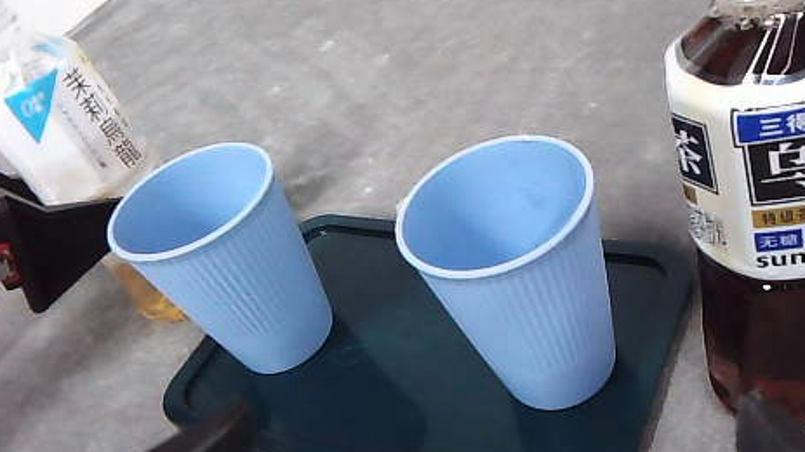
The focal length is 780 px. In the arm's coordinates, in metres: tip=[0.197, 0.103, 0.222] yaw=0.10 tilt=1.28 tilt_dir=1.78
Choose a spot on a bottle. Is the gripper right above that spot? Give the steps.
Bottle: at (776, 73)
Going straight down, the gripper lands: below the picture
Error right in the picture ≈ 0.071 m
Error up in the picture ≈ 0.113 m
Picture right, in the arm's axes = (cos(yaw), sin(yaw)) = (cos(0.10), sin(0.10)) = (0.995, 0.100)
Picture up, in the arm's axes = (-sin(yaw), cos(yaw)) = (-0.100, 0.995)
Move = error right × picture right + error up × picture up = 0.071 × (0.995, 0.100) + 0.113 × (-0.100, 0.995) = (0.059, 0.120) m
New position = tip + move = (0.197, 0.103) + (0.059, 0.120) = (0.256, 0.223) m
Distance to move = √(0.059² + 0.120²) = 0.134 m
Lined up (within 0.02 m)? 0.134 ≥ 0.02, so no
